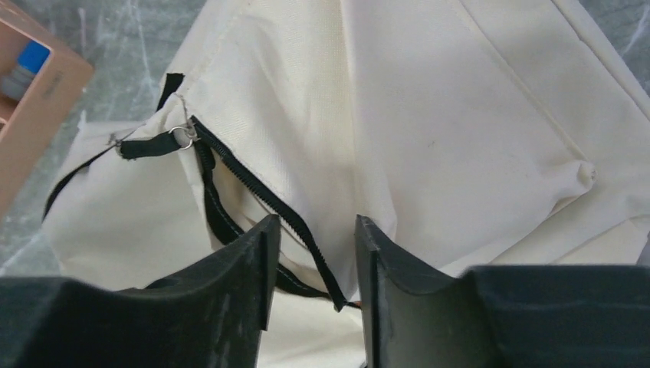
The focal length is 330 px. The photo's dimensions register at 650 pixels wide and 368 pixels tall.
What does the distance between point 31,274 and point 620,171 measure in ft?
1.730

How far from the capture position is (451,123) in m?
0.207

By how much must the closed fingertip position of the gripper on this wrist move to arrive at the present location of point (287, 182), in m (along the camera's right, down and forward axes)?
(-0.016, -0.019, 0.015)

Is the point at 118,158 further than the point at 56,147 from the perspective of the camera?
No

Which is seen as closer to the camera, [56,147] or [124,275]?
[124,275]

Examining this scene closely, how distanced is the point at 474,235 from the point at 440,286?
5.80 inches

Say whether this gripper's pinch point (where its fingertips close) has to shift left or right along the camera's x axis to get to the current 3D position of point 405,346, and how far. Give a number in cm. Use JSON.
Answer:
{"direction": "right", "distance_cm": 1.9}

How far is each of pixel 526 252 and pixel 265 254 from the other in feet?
0.608

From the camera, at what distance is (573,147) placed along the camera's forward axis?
20.9cm

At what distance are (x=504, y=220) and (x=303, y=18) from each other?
16.6 centimetres

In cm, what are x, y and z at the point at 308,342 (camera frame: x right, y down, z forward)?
(-1.7, 11.9, 24.7)

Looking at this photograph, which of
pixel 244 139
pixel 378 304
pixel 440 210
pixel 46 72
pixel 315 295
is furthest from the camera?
pixel 46 72

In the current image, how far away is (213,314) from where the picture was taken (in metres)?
0.063

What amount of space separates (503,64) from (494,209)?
0.303 ft

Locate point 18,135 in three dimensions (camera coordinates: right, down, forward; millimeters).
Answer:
(-305, -46, 320)

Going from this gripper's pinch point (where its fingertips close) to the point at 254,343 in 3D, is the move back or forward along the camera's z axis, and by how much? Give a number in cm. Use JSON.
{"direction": "back", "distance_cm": 5.3}

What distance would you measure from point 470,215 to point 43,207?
41.5 centimetres

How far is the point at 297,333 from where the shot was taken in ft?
0.823

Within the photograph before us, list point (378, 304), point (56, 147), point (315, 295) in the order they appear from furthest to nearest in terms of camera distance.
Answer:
point (56, 147) > point (315, 295) > point (378, 304)

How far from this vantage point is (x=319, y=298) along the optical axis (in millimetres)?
257

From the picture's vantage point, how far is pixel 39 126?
331mm

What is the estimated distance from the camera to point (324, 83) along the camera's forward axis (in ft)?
0.572

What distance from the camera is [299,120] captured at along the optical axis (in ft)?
0.573

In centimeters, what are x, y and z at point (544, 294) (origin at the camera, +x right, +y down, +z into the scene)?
(2.1, 1.1, 3.2)

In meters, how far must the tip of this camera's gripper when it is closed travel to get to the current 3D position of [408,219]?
0.069

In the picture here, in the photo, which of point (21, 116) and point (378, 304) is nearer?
point (378, 304)

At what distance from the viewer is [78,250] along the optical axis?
259 mm
